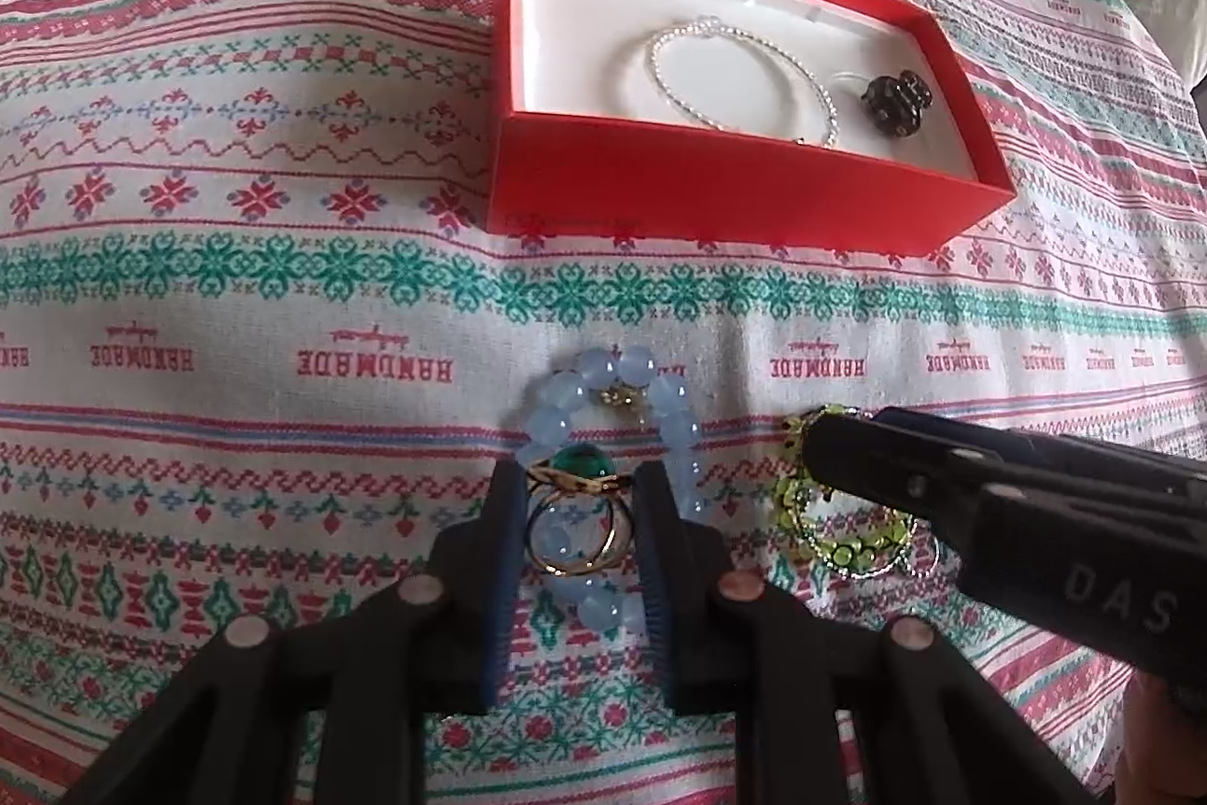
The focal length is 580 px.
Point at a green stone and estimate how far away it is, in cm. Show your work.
Position in the image: (582, 458)
Opposite edges: (556, 455), (615, 465)
Apparent size = sqrt((615 - 556)^2 + (465 - 455)^2) = 60 px
Physical size: about 1.3 cm
Depth = focal length * physical size / apparent size = 580 * 1.3 / 60 = 12.6 cm
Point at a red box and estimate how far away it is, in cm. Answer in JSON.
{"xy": [608, 176], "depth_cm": 14.5}
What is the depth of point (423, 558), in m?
0.132
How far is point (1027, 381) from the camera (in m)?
0.200
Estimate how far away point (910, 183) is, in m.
0.150
